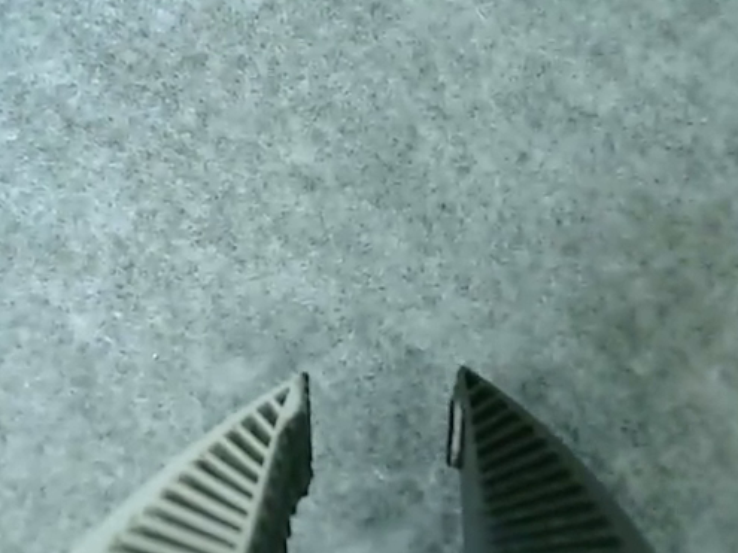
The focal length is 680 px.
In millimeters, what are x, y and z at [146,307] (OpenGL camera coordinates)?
(-48, -7, -147)

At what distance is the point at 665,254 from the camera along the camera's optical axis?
0.499 ft

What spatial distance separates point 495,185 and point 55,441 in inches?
4.34

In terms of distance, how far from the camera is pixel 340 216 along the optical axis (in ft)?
0.495

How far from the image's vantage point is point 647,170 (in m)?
0.154

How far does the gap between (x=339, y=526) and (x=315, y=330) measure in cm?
4.3

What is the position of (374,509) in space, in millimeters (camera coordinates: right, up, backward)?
(1, -50, -144)

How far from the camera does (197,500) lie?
93 millimetres

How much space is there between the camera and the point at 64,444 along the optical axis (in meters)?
0.144

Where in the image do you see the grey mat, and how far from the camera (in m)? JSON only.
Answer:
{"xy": [543, 115], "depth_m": 0.156}

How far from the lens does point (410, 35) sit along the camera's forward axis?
0.519ft

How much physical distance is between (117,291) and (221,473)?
63mm

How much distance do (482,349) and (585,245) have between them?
0.033m

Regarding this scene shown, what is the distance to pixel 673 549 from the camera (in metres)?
0.148

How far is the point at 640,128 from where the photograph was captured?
6.12 inches
